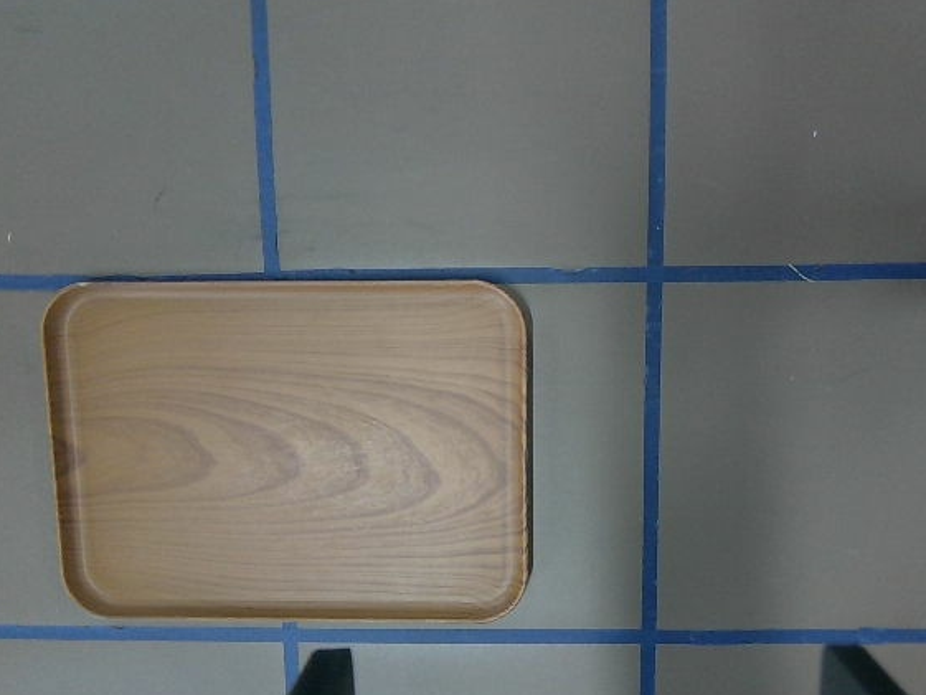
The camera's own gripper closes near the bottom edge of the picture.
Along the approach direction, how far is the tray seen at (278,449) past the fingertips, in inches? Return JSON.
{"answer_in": 13.5}
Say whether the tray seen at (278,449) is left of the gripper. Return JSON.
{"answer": true}
